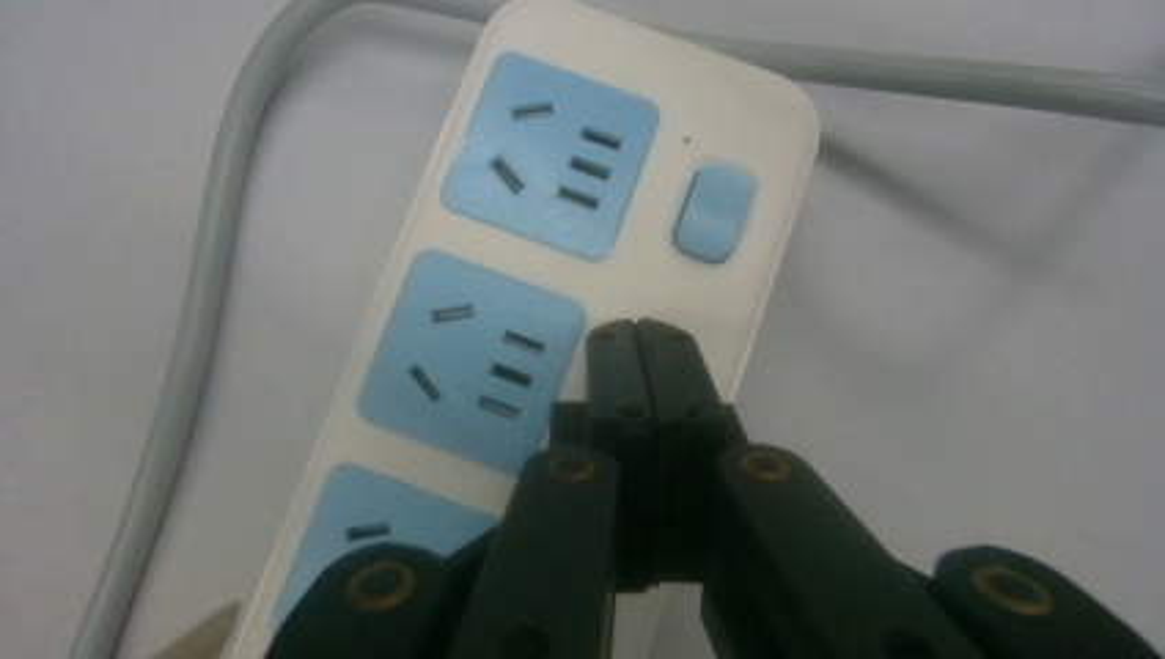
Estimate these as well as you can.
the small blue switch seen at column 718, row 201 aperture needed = 12 millimetres
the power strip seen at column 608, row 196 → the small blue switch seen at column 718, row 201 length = 21 millimetres
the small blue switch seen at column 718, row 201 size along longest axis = 19 millimetres
